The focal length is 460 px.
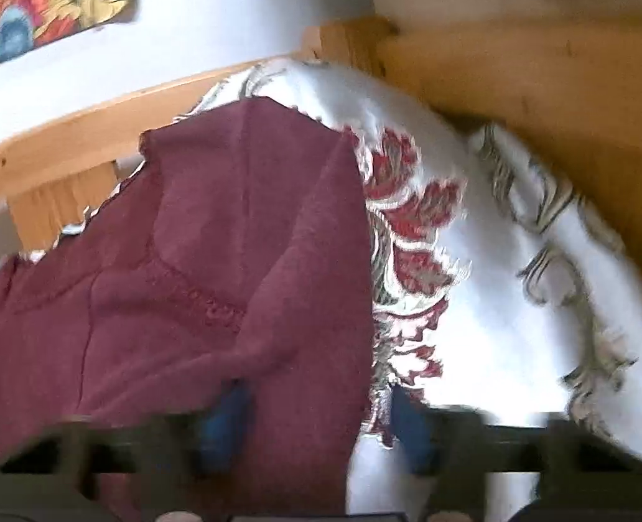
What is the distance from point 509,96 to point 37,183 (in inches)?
15.89

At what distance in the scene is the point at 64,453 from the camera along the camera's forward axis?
0.225 feet

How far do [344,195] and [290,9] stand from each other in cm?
34.9

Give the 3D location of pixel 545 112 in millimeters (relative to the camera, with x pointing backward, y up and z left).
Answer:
(-225, 83, -125)

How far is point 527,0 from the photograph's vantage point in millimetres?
236

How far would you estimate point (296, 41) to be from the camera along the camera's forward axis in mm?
450

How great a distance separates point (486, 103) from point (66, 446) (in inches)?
11.63

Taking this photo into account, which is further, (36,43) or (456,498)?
(36,43)

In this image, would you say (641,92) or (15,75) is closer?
(641,92)

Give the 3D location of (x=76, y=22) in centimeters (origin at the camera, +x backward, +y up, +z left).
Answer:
(-39.2, 25.7, 25.8)

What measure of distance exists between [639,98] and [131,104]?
38.4 cm

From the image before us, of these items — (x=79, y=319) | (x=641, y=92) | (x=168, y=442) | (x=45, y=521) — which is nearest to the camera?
(x=45, y=521)

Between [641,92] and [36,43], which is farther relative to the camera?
[36,43]

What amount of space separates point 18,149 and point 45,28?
0.147 meters

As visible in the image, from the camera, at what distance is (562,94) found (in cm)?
20.7

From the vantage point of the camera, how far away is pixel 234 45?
1.440 feet

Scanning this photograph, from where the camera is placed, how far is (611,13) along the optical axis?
174 millimetres

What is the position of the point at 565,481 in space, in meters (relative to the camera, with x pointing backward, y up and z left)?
(-0.061, -0.035, -0.040)

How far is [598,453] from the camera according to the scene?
70mm

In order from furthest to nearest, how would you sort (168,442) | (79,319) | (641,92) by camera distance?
(79,319), (641,92), (168,442)

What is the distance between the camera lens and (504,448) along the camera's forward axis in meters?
0.077

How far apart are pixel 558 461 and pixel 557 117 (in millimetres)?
206

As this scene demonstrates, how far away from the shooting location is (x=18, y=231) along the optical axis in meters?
0.393
